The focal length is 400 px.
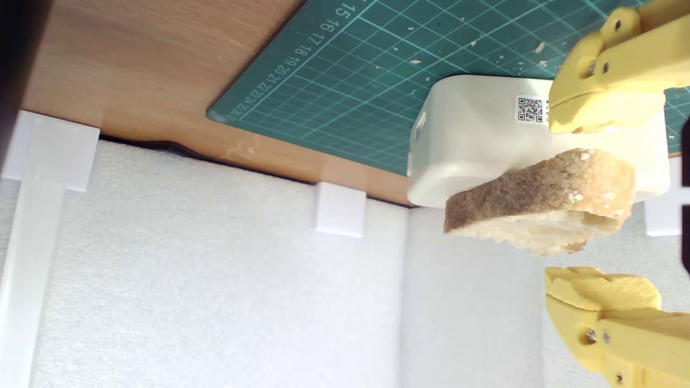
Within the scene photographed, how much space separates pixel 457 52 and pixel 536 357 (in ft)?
1.19

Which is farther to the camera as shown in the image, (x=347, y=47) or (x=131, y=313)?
(x=131, y=313)

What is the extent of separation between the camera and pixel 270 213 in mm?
531

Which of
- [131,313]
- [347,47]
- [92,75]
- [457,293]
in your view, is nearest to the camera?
[347,47]

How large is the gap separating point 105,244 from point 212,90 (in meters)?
0.23

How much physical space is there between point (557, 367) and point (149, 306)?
17.15 inches

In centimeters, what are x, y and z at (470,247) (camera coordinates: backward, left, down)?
(-55.0, -18.7, 5.9)

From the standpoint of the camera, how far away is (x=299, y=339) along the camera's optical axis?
0.53 meters

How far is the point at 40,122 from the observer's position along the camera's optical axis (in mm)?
398

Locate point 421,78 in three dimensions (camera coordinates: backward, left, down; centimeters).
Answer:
(-25.6, -5.6, -8.0)

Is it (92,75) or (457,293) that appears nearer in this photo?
(92,75)

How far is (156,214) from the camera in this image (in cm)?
45.6

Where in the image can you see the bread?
(545, 207)

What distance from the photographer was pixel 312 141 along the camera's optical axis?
397 mm

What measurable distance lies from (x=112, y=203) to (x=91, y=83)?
155mm

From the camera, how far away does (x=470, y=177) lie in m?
0.24

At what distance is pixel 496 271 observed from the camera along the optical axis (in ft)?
1.66

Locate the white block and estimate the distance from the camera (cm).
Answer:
(474, 146), 23.6 cm

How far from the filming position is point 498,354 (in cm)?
48.0
